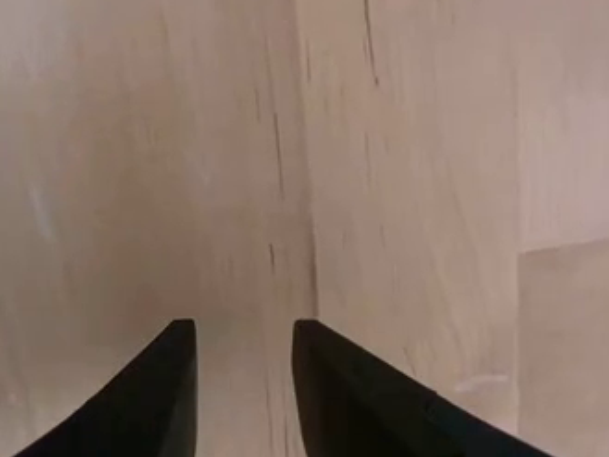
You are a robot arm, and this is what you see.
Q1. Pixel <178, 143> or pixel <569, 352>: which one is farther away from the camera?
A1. Pixel <569, 352>

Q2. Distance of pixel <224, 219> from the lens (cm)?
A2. Roughly 11.3 centimetres

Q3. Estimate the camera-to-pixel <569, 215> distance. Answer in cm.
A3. Roughly 14.1 centimetres

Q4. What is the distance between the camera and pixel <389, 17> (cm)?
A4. Roughly 12.0 centimetres

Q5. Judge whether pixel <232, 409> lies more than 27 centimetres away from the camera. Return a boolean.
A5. False

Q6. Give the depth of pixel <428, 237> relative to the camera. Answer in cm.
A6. Roughly 13.0 centimetres

